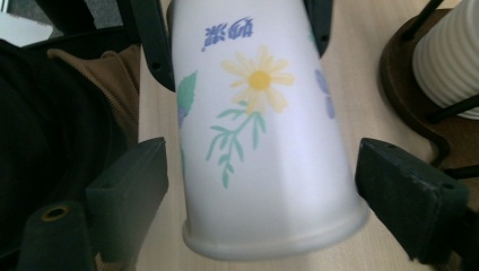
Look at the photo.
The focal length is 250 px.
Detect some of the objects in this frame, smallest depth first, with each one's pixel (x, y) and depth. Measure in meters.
- white ribbed cup: [268, 171]; 0.064 m
- white ribbed cup: [446, 59]; 0.143 m
- black fabric bag: [59, 132]; 0.232 m
- brown mesh fabric: [116, 75]; 0.284 m

